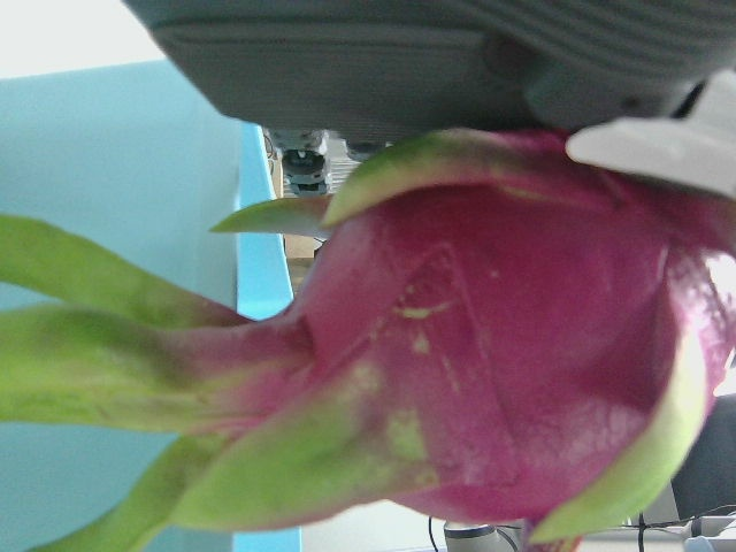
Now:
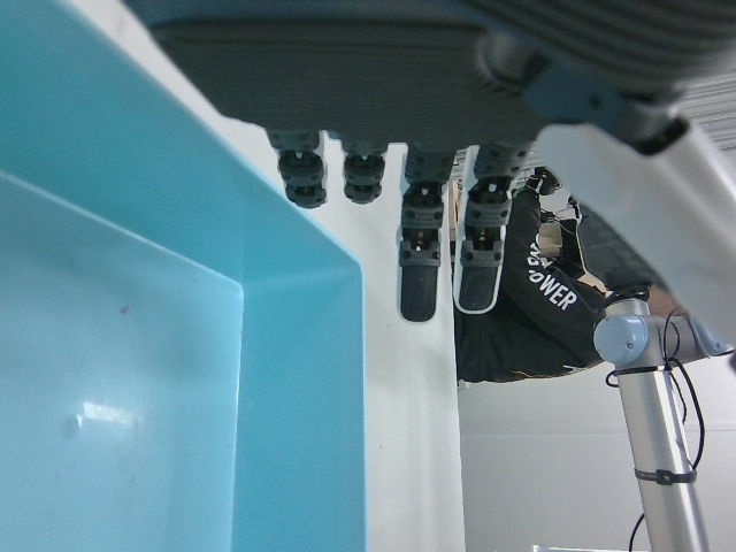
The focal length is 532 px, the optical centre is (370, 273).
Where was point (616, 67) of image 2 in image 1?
on the gripper
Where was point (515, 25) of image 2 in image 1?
on the gripper
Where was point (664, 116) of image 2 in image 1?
on the gripper
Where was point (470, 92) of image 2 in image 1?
on the gripper
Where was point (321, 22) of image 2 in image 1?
on the gripper
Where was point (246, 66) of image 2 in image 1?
on the gripper
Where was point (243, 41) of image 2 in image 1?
on the gripper
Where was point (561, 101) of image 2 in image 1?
on the gripper
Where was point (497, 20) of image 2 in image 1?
on the gripper
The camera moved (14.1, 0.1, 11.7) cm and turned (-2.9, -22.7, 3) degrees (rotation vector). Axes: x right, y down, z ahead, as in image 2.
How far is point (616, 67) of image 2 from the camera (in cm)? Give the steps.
Match in image 1: it moves with the camera, so can't triangulate
Depth by eye ≈ 6.8 cm
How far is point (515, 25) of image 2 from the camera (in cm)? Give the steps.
Match in image 1: it moves with the camera, so can't triangulate
Depth by eye ≈ 6.9 cm
